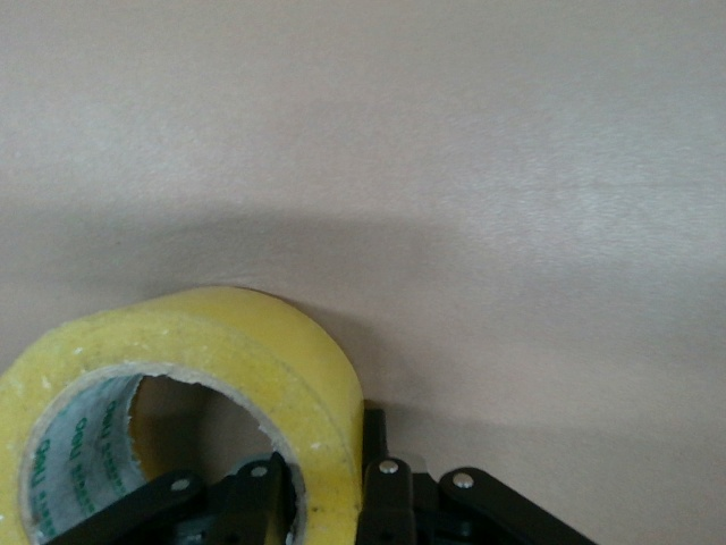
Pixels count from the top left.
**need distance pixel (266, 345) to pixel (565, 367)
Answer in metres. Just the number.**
0.101

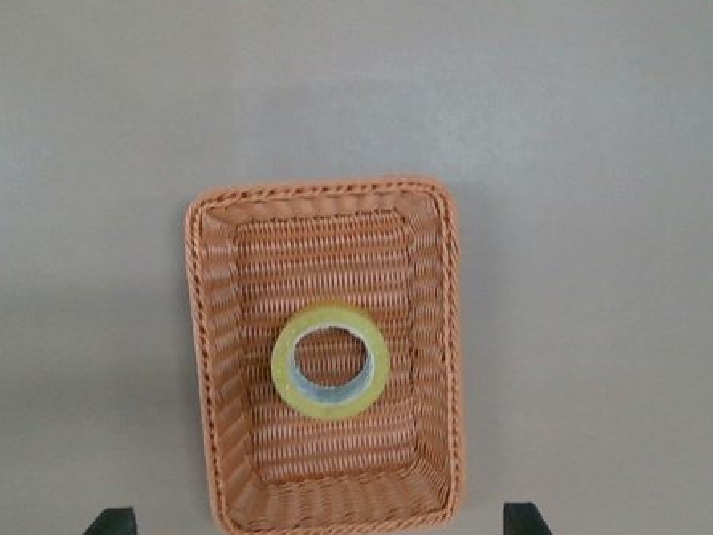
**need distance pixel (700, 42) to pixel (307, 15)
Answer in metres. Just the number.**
0.385

